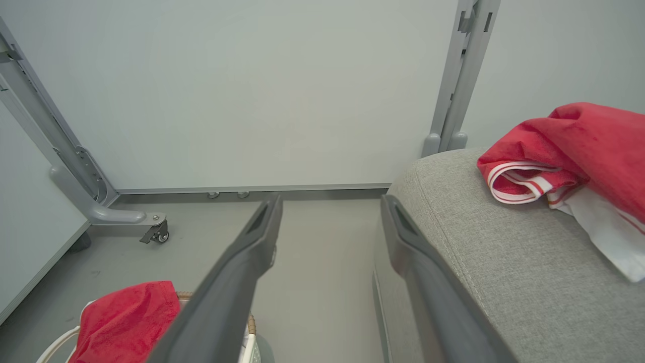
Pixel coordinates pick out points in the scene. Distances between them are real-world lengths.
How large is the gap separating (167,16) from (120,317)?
547mm

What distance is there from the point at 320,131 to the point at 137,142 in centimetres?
49.5

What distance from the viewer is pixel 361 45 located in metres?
0.510

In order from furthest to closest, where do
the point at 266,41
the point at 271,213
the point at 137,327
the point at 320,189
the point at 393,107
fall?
the point at 320,189, the point at 393,107, the point at 266,41, the point at 137,327, the point at 271,213

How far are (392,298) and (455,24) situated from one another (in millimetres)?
526

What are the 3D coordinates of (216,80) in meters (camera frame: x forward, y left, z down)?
(0.556, 0.240, -0.227)

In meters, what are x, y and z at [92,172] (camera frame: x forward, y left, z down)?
(0.704, 0.677, -0.027)

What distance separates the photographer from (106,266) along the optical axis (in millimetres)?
635

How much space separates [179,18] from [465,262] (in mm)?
635

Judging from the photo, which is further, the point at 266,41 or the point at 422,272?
the point at 266,41

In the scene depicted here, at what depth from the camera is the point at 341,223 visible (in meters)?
0.712

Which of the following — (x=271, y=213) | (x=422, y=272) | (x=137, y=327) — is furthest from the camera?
(x=137, y=327)

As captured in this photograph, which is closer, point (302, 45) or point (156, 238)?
point (302, 45)

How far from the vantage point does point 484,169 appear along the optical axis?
281mm

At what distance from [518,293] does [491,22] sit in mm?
530

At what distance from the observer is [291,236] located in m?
0.684

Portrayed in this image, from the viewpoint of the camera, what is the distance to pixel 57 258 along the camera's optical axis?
566 millimetres

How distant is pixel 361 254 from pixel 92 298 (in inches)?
25.77

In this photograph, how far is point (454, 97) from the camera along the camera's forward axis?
1.883 feet

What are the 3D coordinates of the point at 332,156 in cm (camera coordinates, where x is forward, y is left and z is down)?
(67.3, -2.8, -6.8)

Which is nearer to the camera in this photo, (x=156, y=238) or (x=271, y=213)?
(x=271, y=213)

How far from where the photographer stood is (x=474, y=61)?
0.525m

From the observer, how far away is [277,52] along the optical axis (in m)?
0.519
